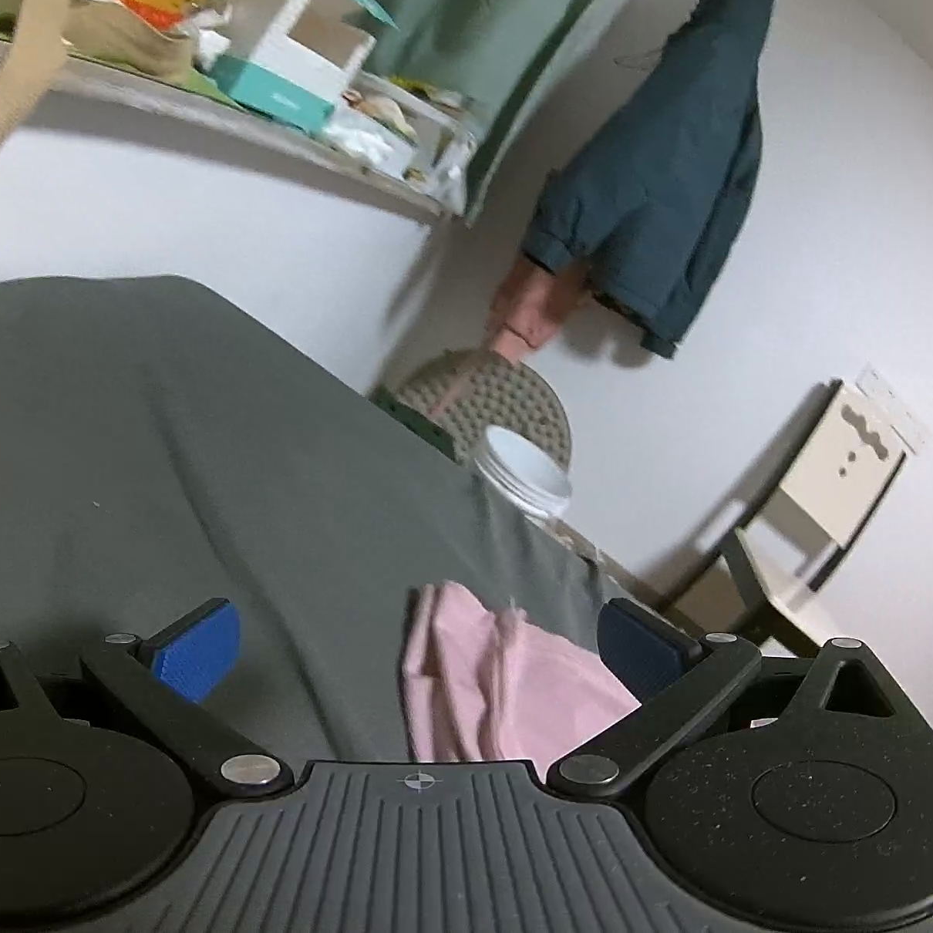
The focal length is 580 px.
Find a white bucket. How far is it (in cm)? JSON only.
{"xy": [528, 470], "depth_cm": 123.9}
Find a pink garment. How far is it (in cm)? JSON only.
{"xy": [497, 693], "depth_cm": 26.1}
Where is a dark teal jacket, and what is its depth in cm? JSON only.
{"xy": [666, 186], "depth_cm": 87.7}
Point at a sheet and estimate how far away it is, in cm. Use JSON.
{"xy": [73, 470], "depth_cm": 22.4}
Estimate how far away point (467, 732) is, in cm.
23.4
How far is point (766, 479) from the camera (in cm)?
142.4
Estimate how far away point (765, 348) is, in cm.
131.8
